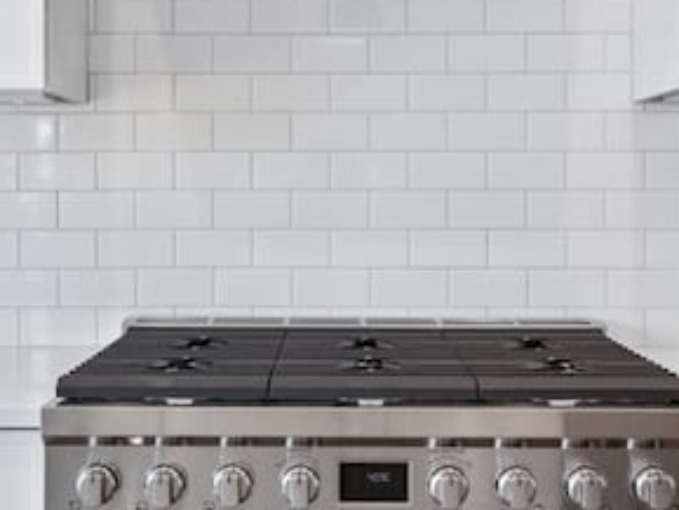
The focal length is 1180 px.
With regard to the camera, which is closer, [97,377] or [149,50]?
[97,377]

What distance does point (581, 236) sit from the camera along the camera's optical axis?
102 inches

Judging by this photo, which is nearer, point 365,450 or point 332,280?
point 365,450

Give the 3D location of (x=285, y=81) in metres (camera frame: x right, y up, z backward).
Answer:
(-0.12, 0.38, -2.59)

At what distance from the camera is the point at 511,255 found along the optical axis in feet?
8.53

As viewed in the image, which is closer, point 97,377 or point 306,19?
point 97,377

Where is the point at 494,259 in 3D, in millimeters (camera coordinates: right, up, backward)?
(343, -10, -2604)

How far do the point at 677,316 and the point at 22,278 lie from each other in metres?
1.45

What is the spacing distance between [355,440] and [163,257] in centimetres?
91

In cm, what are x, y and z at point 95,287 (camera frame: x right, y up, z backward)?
(-54, -7, -262)

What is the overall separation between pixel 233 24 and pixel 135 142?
34 cm

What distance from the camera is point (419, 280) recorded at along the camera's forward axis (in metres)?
2.61

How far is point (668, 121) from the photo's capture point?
257cm

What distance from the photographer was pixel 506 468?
1852 mm

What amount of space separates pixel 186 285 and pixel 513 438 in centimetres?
100

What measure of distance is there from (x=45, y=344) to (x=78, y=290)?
139 millimetres

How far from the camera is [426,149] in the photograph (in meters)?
2.59

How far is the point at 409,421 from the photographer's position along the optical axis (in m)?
1.85

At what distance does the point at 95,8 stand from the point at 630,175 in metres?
1.23

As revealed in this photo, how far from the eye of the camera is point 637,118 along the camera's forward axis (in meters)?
2.58

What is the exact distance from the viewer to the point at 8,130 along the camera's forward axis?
8.52 ft
